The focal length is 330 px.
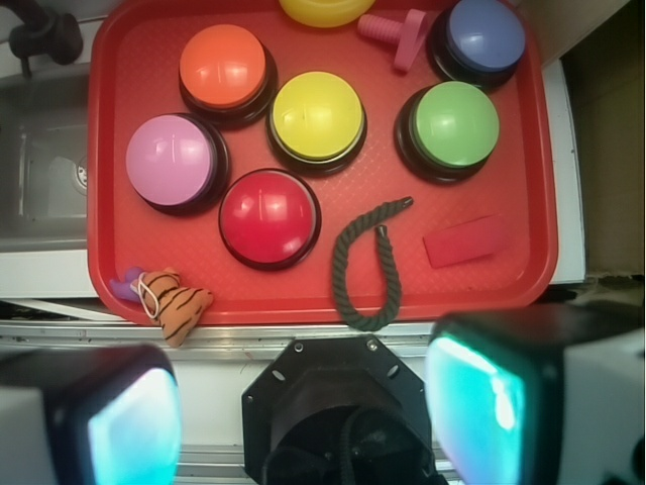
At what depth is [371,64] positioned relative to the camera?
300mm

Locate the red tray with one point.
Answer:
(111, 273)

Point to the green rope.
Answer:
(341, 268)

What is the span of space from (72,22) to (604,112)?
50.3 centimetres

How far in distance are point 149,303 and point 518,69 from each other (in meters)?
0.388

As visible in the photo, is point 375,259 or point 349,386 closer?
point 349,386

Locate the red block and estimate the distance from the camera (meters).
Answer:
[464, 241], 0.285 meters

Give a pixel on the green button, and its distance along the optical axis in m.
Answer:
[453, 126], 0.262 m

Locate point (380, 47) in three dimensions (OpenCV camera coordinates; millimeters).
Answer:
(68, -185, 301)

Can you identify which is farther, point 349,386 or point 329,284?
point 329,284

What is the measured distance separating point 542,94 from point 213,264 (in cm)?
33.5

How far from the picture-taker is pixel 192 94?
264 millimetres

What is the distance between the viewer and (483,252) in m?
0.284

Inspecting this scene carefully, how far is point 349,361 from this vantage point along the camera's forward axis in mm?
268

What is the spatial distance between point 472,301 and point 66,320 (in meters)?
0.364

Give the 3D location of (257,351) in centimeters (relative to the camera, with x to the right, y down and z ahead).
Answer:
(-4.2, 8.9, 28.5)

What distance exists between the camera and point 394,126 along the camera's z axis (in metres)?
0.298

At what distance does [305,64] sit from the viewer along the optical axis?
0.981ft

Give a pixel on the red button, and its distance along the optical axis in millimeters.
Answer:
[268,215], 262 millimeters

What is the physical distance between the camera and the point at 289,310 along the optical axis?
0.284 metres

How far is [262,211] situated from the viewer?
0.262m
